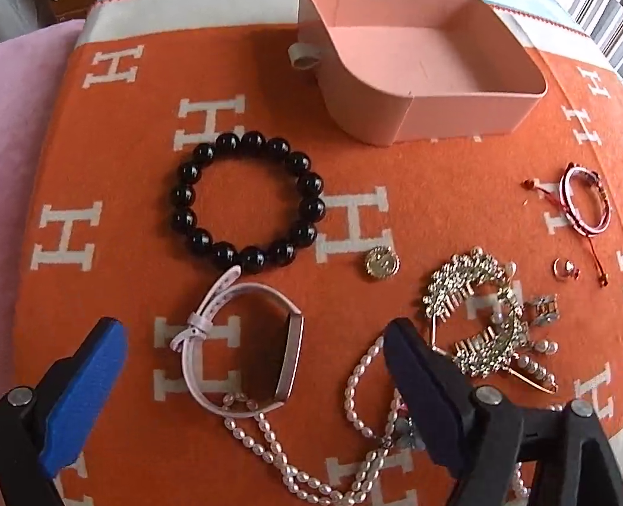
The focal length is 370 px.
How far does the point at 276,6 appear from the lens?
0.901 feet

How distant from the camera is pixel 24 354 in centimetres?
15.9

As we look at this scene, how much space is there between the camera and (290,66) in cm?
24.9

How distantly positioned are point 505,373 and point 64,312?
26.1 cm

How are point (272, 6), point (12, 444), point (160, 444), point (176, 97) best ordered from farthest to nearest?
point (272, 6) → point (176, 97) → point (160, 444) → point (12, 444)

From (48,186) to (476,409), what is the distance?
0.26 m

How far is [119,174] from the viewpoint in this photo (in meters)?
0.20

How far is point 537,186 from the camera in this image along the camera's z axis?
0.777 ft

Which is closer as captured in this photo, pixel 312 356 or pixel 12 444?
pixel 12 444

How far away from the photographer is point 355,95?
0.20m

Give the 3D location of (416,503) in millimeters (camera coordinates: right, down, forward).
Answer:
(64, 140, 162)

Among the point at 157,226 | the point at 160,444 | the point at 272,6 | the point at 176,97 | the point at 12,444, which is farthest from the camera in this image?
the point at 272,6

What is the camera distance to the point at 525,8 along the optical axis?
35.0cm

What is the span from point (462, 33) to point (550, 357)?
0.29m

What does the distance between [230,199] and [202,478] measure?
0.516ft

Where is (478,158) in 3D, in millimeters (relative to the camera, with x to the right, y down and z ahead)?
(124, -64, 240)

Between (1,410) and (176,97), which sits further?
(176,97)

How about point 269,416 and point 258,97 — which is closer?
point 269,416

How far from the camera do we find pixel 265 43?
256mm

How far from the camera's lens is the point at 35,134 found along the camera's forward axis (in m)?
0.34

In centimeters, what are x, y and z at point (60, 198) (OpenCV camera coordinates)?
(-16.0, -3.2, 19.3)

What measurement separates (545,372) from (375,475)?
0.12 m

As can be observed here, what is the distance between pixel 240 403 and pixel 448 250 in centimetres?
14.6
